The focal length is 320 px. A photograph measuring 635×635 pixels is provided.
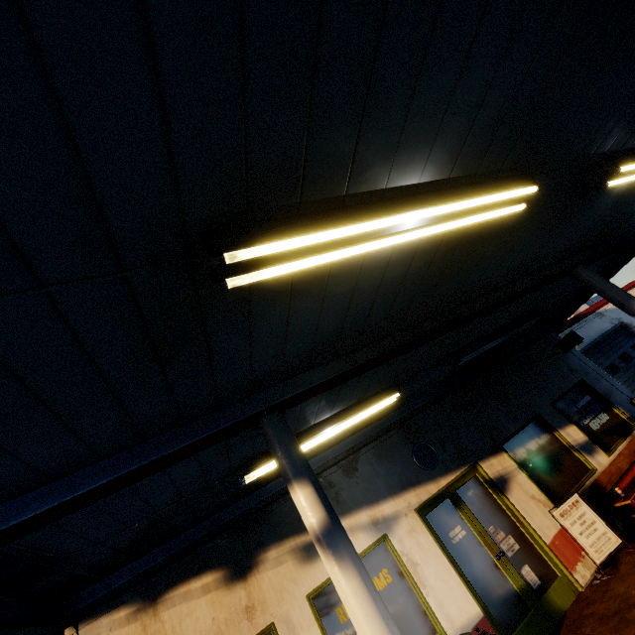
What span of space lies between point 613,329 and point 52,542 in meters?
17.2

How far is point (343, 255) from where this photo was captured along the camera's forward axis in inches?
82.0

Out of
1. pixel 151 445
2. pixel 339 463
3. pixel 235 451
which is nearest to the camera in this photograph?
pixel 151 445

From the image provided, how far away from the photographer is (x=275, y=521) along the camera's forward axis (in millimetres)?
5812

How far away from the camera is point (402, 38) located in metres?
1.51

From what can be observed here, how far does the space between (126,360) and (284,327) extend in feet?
3.81

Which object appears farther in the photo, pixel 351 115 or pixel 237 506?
pixel 237 506

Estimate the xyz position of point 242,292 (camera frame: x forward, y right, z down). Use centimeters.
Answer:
(214, -50, -17)

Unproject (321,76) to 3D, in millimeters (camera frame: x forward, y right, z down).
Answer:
(1447, 20, -1097)

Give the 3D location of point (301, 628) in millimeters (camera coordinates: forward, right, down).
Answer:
(4918, -254, 4818)

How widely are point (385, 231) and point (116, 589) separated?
6.34m

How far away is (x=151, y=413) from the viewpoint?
2.55 meters

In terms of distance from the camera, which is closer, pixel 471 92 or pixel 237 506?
pixel 471 92

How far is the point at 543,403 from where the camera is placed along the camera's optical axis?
8.41m

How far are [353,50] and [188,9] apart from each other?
72cm

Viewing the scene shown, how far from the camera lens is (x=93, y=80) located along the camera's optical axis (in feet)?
3.53

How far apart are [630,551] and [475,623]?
3.32 metres

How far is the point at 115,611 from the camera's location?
15.6 feet

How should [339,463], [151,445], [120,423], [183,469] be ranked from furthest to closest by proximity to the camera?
[339,463]
[183,469]
[151,445]
[120,423]

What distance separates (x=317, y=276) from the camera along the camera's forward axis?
2.44 m

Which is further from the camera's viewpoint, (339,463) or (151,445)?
(339,463)

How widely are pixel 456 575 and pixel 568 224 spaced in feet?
20.2

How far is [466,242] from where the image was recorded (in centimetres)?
335
